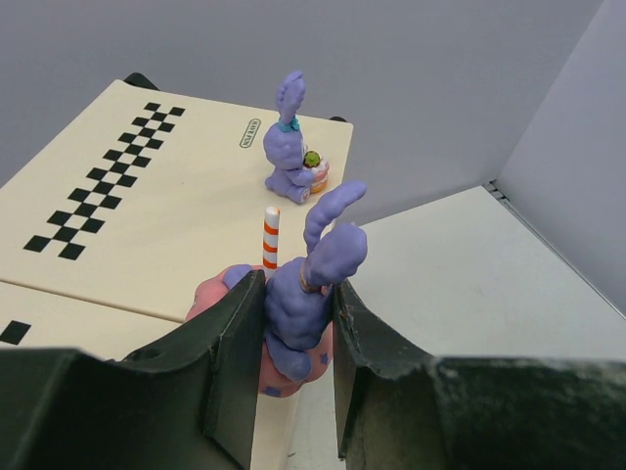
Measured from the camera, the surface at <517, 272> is 826 millimeters away.
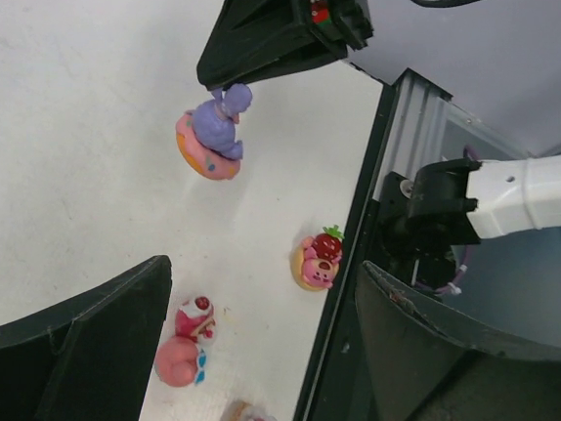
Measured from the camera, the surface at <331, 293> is 453 millimeters away.
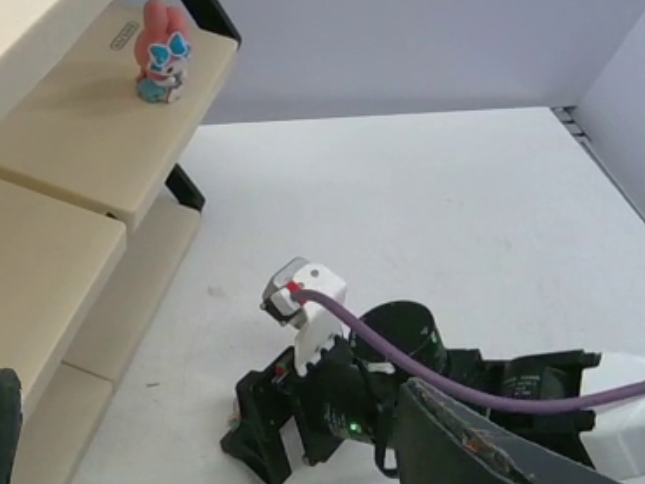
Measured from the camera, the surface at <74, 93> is 506 millimeters away.
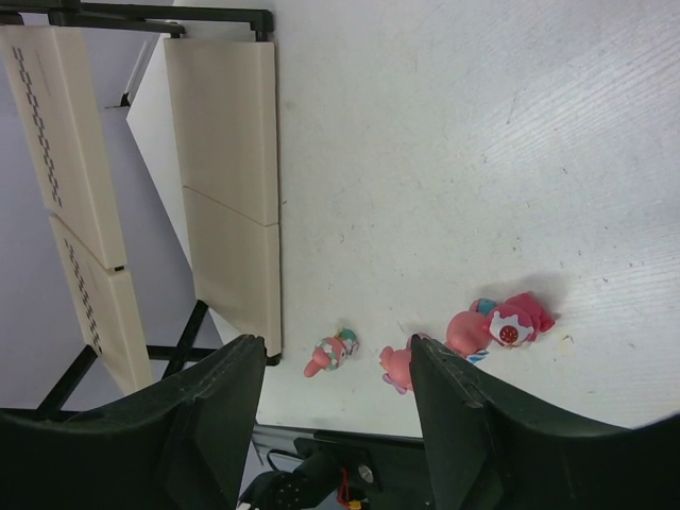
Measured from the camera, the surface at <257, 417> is 105 millimeters away.
